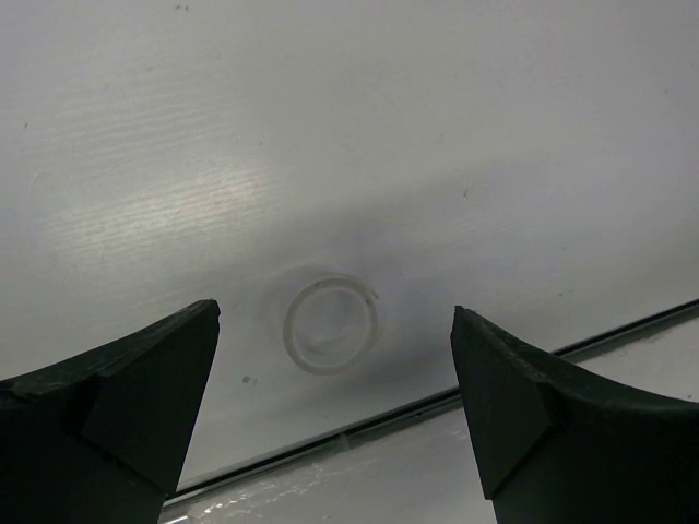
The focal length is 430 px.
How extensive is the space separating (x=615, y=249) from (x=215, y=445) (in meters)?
0.265

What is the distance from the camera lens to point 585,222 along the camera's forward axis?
25.9cm

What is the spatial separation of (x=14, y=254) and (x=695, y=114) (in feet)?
1.293

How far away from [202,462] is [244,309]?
8.8 centimetres

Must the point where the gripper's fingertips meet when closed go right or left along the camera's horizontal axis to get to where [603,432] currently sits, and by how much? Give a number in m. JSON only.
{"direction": "right", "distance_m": 0.041}

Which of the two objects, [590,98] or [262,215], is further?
[590,98]

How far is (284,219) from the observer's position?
0.750ft

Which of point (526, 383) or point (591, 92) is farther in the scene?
point (591, 92)

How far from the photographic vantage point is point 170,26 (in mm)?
209

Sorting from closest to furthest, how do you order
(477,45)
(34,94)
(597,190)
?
(34,94), (477,45), (597,190)

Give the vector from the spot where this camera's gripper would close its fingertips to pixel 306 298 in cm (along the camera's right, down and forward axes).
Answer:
(-1.7, 0.1, 8.5)

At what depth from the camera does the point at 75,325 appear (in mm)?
216

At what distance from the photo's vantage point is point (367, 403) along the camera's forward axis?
9.73 inches

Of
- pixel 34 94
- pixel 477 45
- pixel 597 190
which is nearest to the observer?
pixel 34 94

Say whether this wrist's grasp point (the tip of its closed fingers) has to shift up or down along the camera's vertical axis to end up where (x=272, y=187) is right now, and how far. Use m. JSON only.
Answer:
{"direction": "up", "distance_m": 0.058}

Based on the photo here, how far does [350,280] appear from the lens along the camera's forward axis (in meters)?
0.238

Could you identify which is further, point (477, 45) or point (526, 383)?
point (477, 45)

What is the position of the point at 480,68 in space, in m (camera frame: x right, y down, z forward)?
(0.073, -0.111, 0.238)

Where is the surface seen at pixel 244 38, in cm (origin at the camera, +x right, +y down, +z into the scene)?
(-5.3, -11.5, 21.6)

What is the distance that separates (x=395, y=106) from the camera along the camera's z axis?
23.3 cm

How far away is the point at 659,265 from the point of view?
272 mm

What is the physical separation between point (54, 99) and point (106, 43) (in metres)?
0.037

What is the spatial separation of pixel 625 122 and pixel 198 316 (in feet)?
0.880

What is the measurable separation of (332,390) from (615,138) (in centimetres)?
22.6

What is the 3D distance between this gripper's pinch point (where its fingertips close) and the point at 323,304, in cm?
8.7

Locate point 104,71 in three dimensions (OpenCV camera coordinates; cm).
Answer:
(-11.9, -9.5, 20.6)

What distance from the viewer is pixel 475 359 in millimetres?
118
